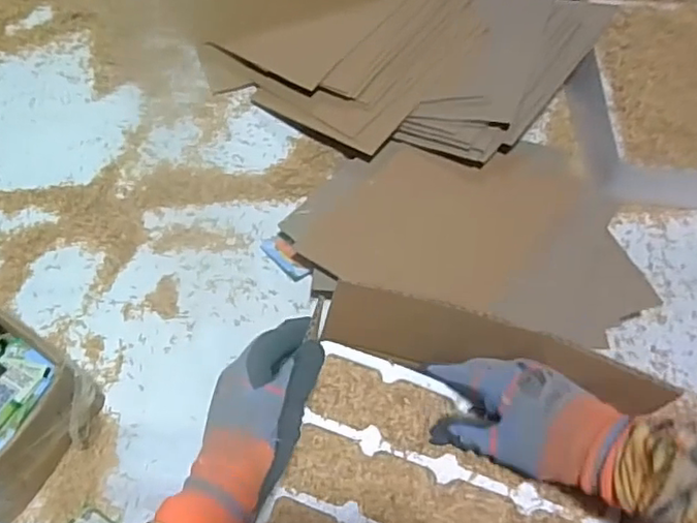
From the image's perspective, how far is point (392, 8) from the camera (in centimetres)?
79.7

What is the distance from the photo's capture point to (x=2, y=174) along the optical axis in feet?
2.140

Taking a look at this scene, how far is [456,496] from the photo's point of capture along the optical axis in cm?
45.7

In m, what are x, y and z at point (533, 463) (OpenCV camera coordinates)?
(0.121, 0.138, 0.435)

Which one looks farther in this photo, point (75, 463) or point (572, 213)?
point (572, 213)

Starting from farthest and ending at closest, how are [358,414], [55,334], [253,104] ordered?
[253,104]
[55,334]
[358,414]

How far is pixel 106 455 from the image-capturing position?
527 millimetres

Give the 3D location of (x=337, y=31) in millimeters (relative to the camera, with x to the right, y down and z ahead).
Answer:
(-21, -282, 778)

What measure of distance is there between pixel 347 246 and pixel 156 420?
25.9cm

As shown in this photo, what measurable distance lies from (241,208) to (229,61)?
209 millimetres

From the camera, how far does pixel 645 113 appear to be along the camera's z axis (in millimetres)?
733

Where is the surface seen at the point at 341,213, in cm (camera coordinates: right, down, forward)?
(-1.2, -5.0, 65.6)

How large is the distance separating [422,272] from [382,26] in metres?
0.335

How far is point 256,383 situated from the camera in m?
0.384

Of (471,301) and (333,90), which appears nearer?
(471,301)

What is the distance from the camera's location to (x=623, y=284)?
0.648 m

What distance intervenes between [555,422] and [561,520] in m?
0.084

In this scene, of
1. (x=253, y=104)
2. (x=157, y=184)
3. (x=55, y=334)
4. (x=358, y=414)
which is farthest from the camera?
(x=253, y=104)

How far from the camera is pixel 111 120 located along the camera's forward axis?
2.320 feet

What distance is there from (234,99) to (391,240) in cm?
27.0

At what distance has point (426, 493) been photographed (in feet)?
1.502

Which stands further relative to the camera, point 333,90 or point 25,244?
point 333,90

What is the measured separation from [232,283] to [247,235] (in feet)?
0.203
